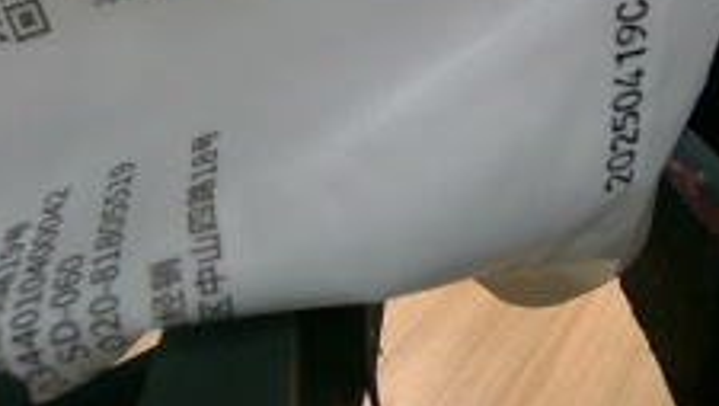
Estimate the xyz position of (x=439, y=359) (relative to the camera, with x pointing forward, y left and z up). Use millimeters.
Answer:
(263, -30, -58)

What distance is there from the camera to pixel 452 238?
66 millimetres

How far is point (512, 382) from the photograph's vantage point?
0.834 feet

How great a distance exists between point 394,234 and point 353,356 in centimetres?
1.7

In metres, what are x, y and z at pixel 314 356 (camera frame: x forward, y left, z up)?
(0.077, 0.004, -0.016)

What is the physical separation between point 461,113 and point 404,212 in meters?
0.011

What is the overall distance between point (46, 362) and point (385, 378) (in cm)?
19.6

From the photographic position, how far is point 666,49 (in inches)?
2.54

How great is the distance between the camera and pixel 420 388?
0.252 metres

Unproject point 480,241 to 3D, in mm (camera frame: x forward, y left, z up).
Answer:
(67, -12, -4)

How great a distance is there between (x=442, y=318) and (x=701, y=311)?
209 millimetres

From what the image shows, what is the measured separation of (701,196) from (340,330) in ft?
0.142

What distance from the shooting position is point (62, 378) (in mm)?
71

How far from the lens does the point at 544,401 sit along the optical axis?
0.247 m

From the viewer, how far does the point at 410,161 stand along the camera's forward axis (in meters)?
0.064

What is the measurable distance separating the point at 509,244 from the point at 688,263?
24 mm

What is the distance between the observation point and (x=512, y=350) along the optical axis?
0.874ft

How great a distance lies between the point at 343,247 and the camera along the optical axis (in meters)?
0.065
